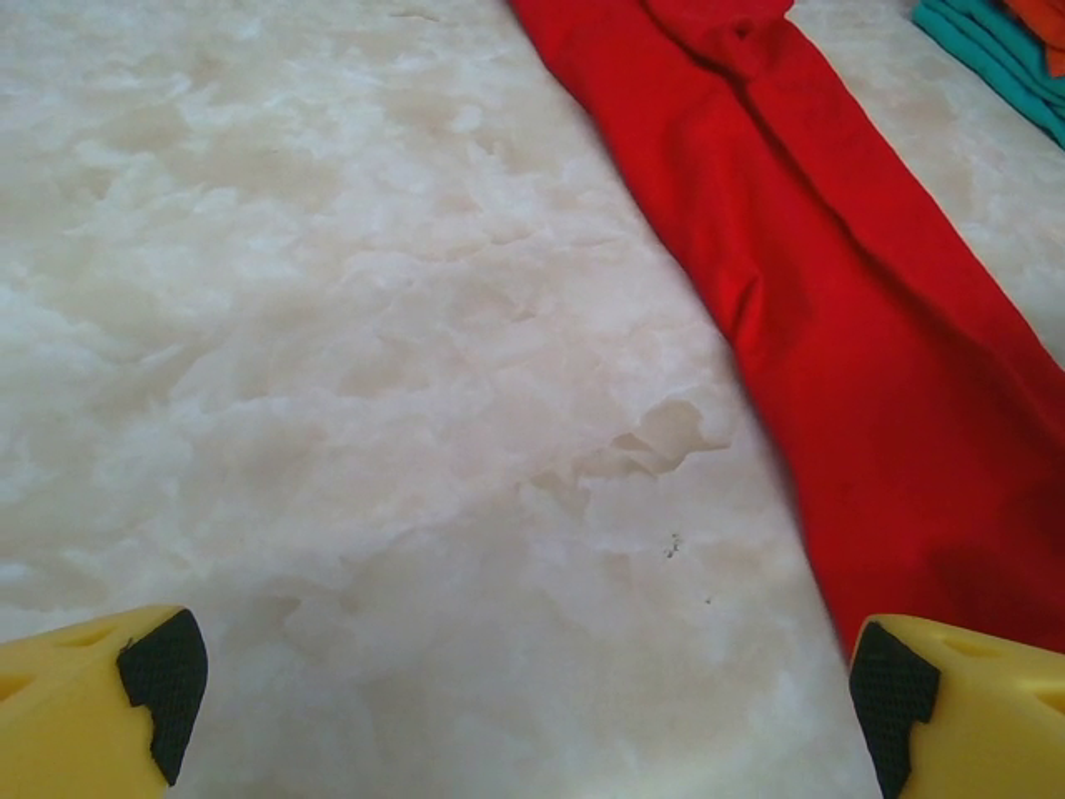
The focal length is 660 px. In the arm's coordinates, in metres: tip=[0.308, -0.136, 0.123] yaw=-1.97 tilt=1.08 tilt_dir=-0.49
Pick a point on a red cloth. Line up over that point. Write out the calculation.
Red cloth: at (907, 395)
Spot straight below the gripper: (462, 753)
Offset right in the image ~ 0.174 m
Offset up in the image ~ 0.134 m
Image right, in the arm's axes = (cos(yaw), sin(yaw)) = (cos(-1.97), sin(-1.97)) = (-0.389, -0.921)
Image up, in the arm's axes = (-sin(yaw), cos(yaw)) = (0.921, -0.389)
Move = offset right * image right + offset up * image up = 0.174 * (-0.389, -0.921) + 0.134 * (0.921, -0.389) = (0.056, -0.212) m
Goal = tip + move = (0.308, -0.136) + (0.056, -0.212) = (0.364, -0.348) m
Distance to move = sqrt(0.056**2 + (-0.212)**2) = 0.219 m
Lined up already (within 0.02 m)? 0.219 >= 0.02, so no
